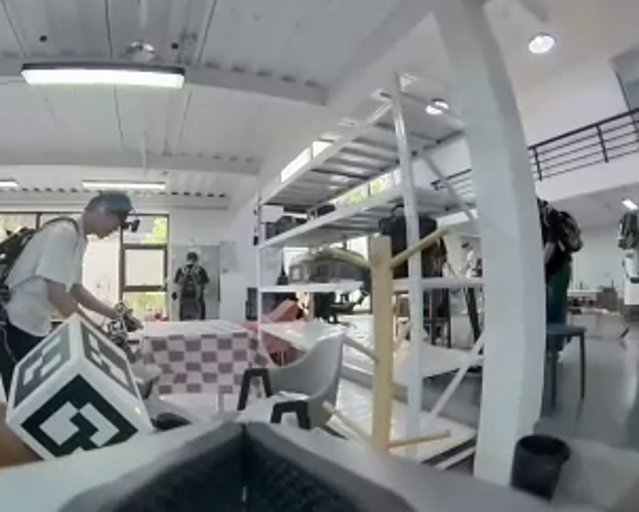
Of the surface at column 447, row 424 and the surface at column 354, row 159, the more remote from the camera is the surface at column 354, row 159.
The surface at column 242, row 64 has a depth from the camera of 8.2 feet.
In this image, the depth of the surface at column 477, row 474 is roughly 4.7 feet.
